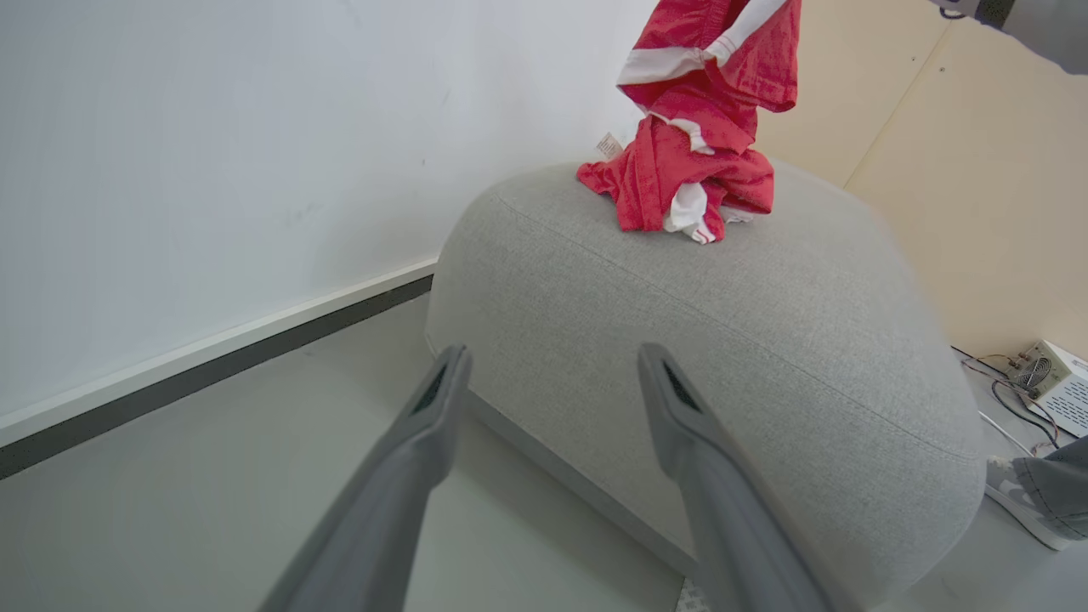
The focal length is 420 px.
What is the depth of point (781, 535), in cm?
5.8
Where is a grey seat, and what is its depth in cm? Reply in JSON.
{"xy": [722, 322], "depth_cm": 34.7}
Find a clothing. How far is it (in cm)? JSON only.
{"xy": [679, 183], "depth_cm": 37.2}
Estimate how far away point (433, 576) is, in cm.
42.3
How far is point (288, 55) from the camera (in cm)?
40.1
